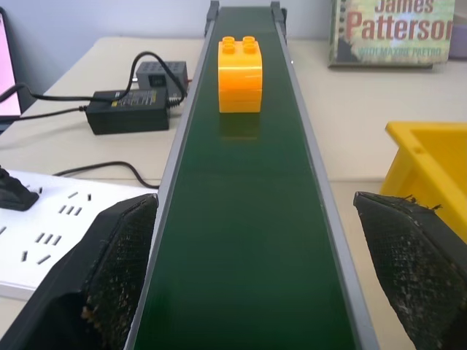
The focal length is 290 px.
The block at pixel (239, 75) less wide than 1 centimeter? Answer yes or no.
no
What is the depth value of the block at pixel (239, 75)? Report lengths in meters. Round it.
0.20 meters
